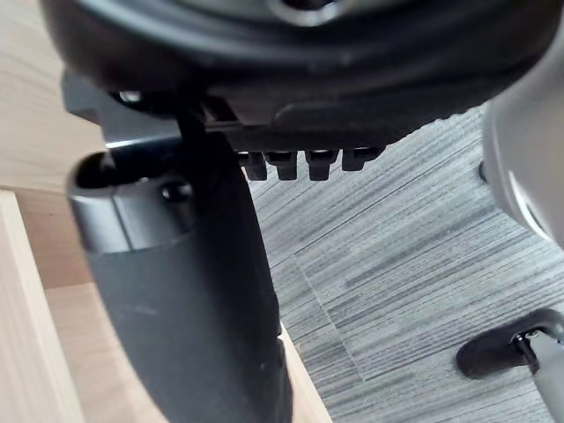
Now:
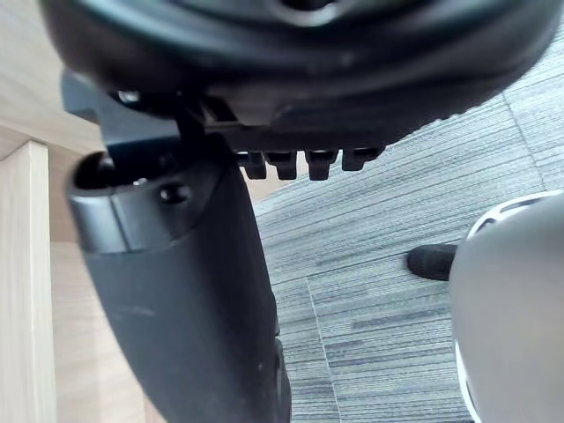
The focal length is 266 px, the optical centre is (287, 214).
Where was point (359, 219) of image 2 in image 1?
[325, 188]
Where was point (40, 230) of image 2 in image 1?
[24, 261]
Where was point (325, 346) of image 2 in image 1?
[328, 311]
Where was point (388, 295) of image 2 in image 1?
[369, 248]
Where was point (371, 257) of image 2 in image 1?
[345, 218]
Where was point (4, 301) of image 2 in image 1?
[10, 331]
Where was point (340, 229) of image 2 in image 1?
[312, 202]
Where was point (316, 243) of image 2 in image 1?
[295, 221]
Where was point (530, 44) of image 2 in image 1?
on the gripper
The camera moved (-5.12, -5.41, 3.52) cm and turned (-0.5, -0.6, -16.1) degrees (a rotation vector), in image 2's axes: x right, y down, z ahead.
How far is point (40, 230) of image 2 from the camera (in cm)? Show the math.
Same point in image 1: (24, 261)
Lens distortion: small
Without the rotation = (24, 261) rotated by (0.5, 0.6, 16.1) degrees = (27, 185)
Shift in y = 185 − 230 = -45 px
Pixels from centre = 185 − 214 = -29 px
Depth = (focal length × move down − pixels from centre × move ahead) ÷ shift = (266 × (-5.41) − (-29) × 3.52) ÷ (-45) = (-1439.06 − (-102.08)) ÷ (-45) = -1336.98 ÷ (-45) = 29.7 cm
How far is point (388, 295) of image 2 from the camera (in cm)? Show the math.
Same point in image 1: (369, 248)
Lens distortion: small
Without the rotation = (369, 248) rotated by (0.5, 0.6, 16.1) degrees = (360, 268)
Shift in x = 360 − 388 = -28 px
Pixels from centre = 360 − 287 = 73 px
Depth = (focal length × move right − pixels from centre × move ahead) ÷ shift = (266 × (-5.12) − 73 × 3.52) ÷ (-28) = (-1361.92 − 256.96) ÷ (-28) = -1618.88 ÷ (-28) = 57.8 cm
